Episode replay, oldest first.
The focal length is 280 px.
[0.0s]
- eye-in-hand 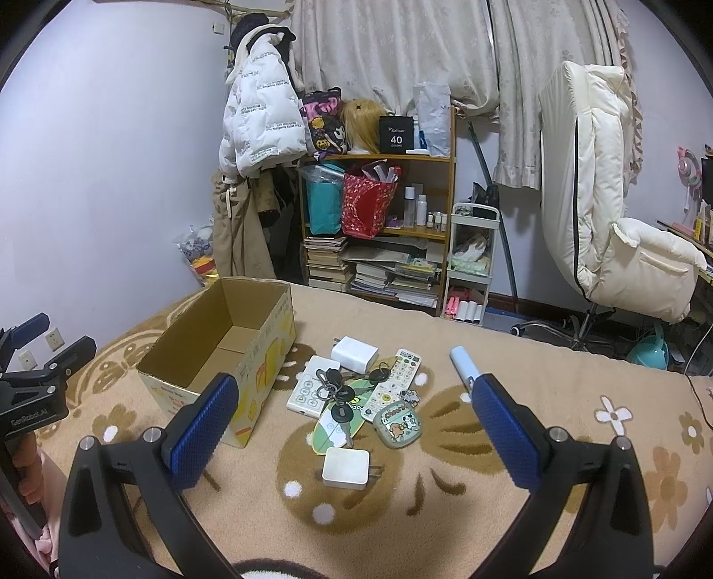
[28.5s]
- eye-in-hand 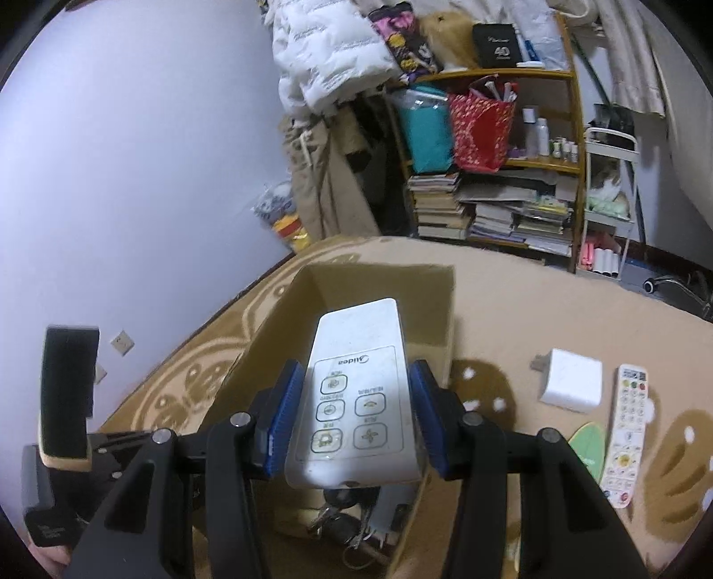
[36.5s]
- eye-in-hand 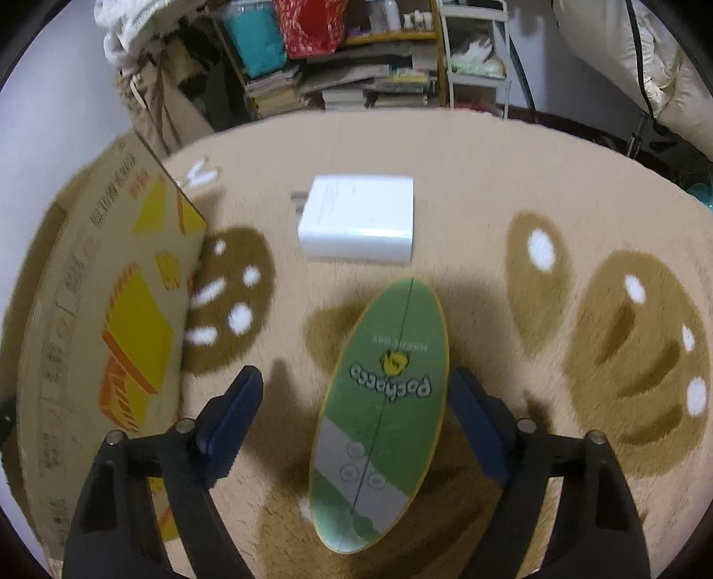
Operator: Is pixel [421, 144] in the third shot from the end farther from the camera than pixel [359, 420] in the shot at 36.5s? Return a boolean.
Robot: true
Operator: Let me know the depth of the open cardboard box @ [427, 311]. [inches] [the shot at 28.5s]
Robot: 9.9
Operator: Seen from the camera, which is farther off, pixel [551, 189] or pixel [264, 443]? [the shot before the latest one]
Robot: pixel [551, 189]
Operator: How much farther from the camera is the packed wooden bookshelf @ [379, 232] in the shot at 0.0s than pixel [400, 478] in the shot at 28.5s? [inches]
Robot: 41.0
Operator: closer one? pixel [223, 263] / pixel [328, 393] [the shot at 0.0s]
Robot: pixel [328, 393]
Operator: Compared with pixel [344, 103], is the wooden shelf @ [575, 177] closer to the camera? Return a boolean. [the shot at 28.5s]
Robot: true
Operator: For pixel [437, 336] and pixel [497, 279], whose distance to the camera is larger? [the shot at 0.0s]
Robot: pixel [497, 279]
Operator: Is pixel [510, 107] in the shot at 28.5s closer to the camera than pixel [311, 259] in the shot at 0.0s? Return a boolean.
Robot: true
